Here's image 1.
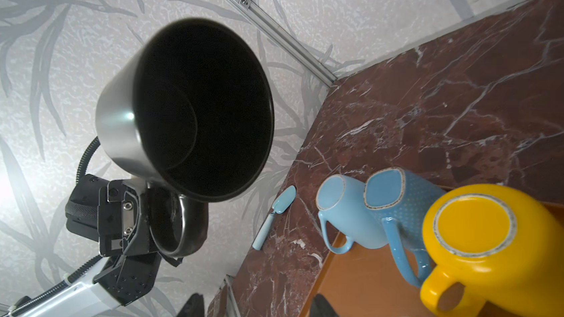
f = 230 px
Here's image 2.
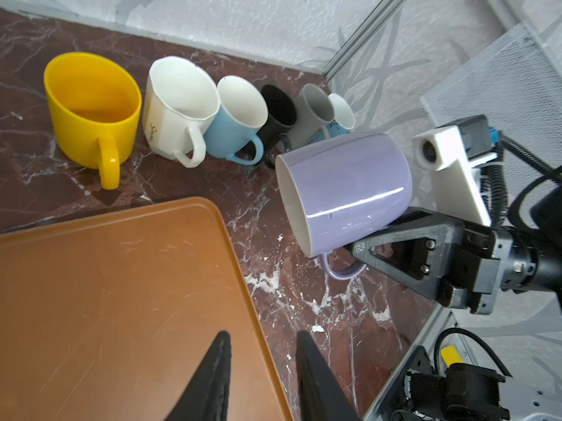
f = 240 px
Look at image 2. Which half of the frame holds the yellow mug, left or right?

Left

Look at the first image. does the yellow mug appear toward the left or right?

Right

